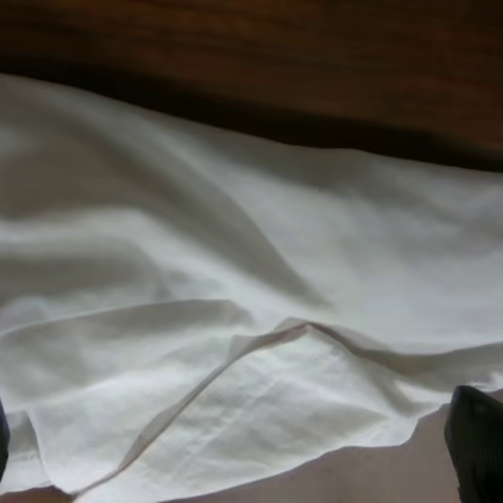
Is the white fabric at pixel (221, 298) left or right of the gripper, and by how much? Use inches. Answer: left 0.1 inches
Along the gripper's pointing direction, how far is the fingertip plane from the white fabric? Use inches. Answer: 2.6 inches
